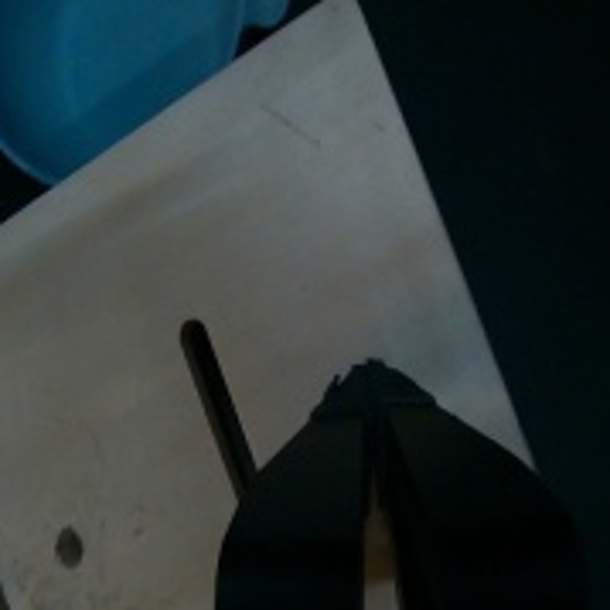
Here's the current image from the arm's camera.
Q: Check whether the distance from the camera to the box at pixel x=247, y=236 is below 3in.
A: nope
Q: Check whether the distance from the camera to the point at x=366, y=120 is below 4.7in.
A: nope
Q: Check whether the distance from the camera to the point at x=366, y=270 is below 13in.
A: yep
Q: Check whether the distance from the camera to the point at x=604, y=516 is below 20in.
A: yep
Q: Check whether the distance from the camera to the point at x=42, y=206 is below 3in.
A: nope
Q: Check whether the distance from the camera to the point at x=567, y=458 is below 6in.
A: nope
